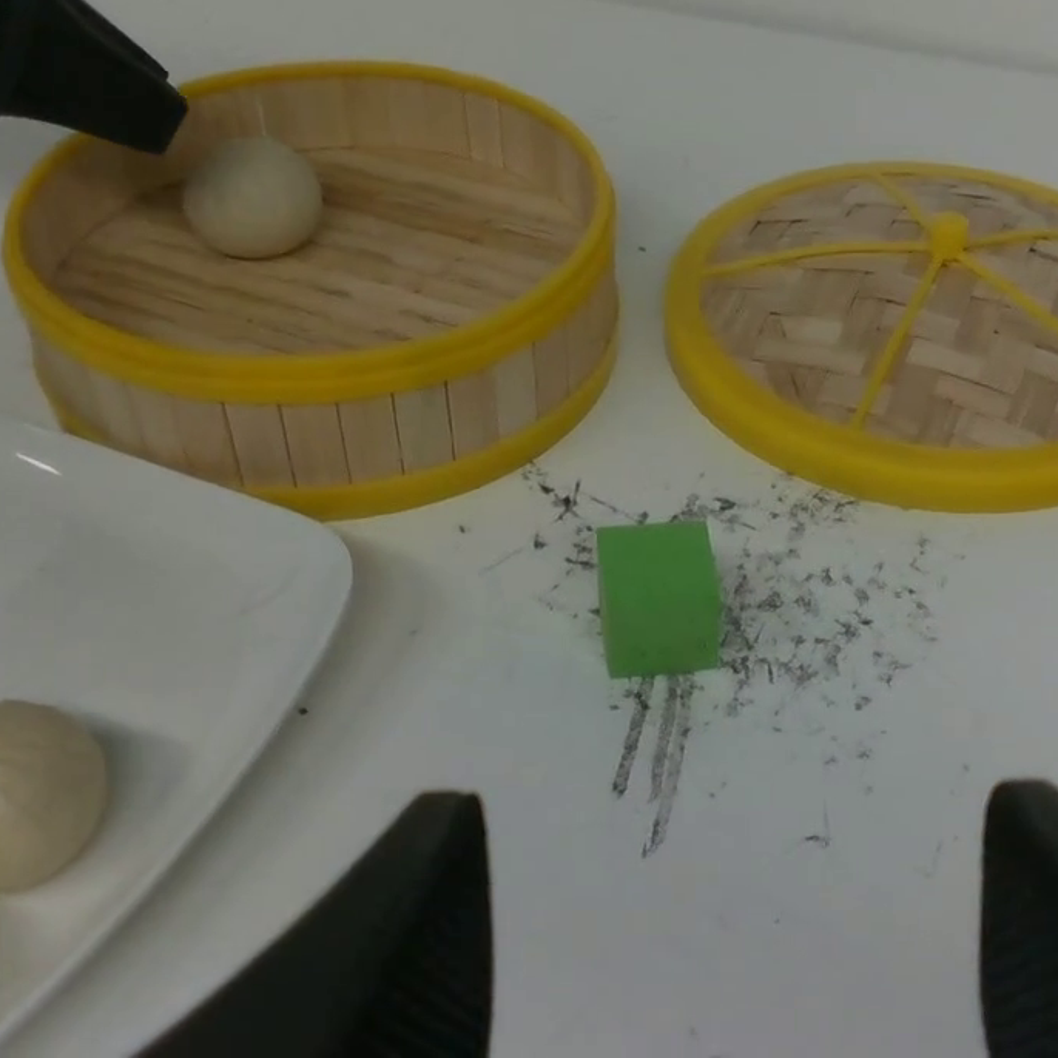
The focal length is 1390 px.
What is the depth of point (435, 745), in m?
0.419
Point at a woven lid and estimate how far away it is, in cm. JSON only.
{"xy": [944, 338], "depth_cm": 52.6}
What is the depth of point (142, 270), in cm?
55.4
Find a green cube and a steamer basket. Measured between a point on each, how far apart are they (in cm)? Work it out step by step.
Green cube: at (656, 559), depth ≈ 43.2 cm
Steamer basket: at (355, 374), depth ≈ 45.3 cm
Difference across the image ≈ 11.4 cm
Depth difference = 45.3 - 43.2 = 2.1 cm
Distance = √(difference across the image² + depth difference²) = √(11.4² + 2.1²) = 11.6 cm
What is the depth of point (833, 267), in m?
0.555
